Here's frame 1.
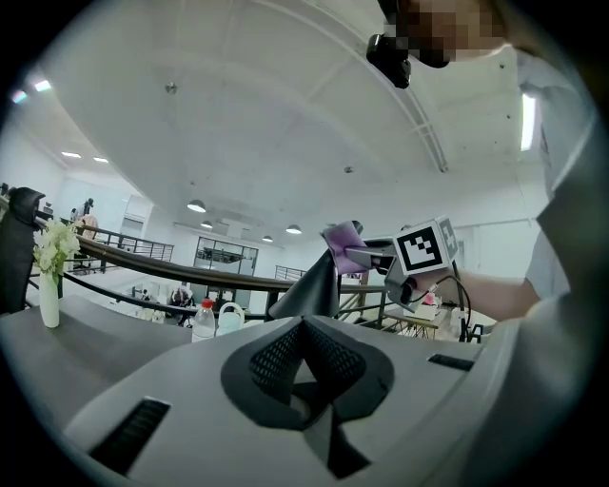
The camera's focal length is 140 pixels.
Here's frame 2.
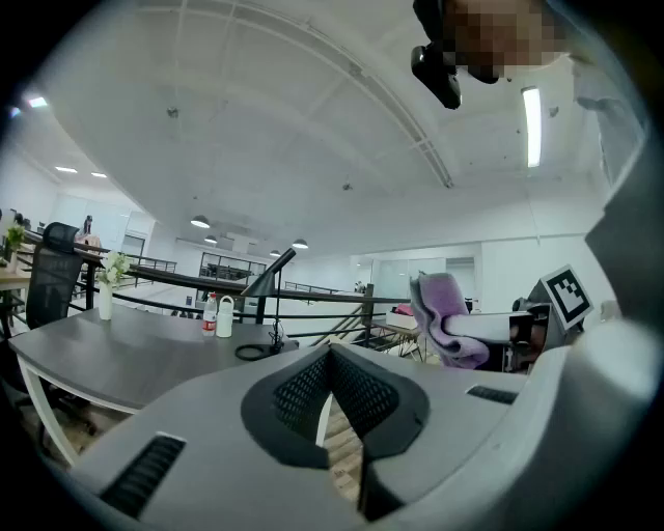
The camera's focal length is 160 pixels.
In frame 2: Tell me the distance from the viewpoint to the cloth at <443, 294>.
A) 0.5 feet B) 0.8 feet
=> A) 0.5 feet
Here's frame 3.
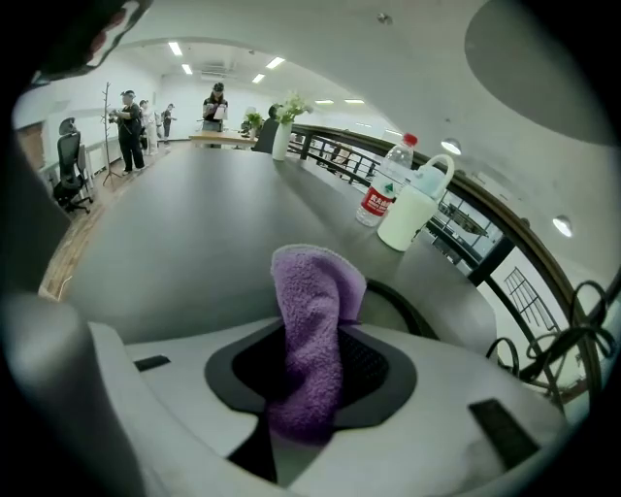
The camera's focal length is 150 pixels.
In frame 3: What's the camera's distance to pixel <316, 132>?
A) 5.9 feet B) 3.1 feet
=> B) 3.1 feet
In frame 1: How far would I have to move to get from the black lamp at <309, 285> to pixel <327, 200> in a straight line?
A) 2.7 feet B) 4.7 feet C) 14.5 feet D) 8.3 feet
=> C) 14.5 feet
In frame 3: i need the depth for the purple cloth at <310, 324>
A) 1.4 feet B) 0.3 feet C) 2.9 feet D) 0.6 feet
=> B) 0.3 feet
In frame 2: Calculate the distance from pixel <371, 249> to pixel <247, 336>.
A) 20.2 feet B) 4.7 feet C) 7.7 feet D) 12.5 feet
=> D) 12.5 feet
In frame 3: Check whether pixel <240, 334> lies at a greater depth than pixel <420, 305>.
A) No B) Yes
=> A) No
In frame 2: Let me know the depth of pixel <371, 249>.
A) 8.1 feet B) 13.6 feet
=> B) 13.6 feet
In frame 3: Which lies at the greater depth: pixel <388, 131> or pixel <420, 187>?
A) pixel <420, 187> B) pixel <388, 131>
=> B) pixel <388, 131>
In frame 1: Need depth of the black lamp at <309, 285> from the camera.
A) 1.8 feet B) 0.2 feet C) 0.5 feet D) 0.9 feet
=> D) 0.9 feet
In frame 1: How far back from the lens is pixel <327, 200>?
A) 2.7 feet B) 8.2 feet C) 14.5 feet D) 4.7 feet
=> C) 14.5 feet
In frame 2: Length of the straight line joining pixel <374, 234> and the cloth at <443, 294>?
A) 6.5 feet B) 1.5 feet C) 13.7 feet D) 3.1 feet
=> C) 13.7 feet
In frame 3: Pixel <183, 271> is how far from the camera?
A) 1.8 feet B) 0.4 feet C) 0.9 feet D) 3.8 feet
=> B) 0.4 feet
